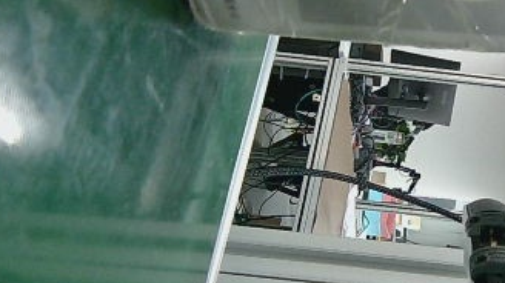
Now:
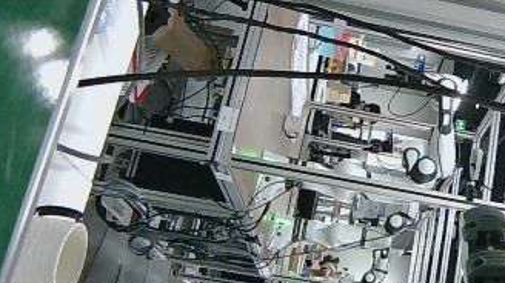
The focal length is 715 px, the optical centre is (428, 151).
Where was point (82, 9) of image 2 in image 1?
out of view
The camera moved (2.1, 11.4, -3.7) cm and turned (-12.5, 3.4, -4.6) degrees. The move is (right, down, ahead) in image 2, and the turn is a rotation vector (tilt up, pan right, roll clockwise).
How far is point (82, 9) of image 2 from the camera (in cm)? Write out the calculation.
In image 1: out of view, so can't triangulate
Estimated depth ≈ 30.1 cm
